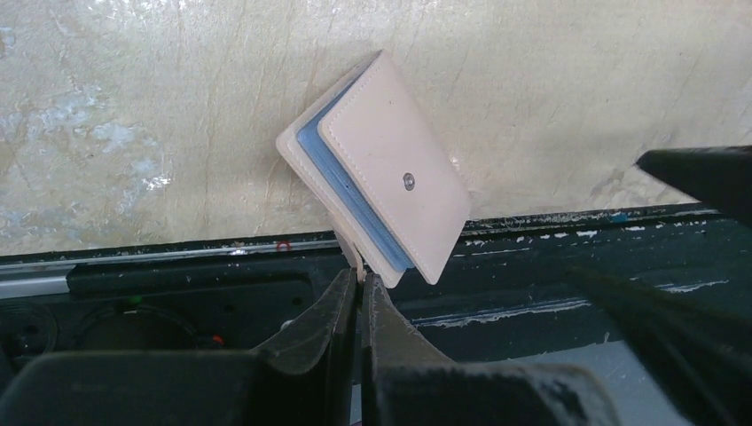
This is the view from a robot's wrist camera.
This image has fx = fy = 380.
Operator: I need the width of the two-panel tan card holder. Answer in centimeters. A rough figure will do.
Robot: 11
Operator: What depth would a depth sensor at the camera report for the small metal stud in centimeters? A rough figure will do.
Robot: 19
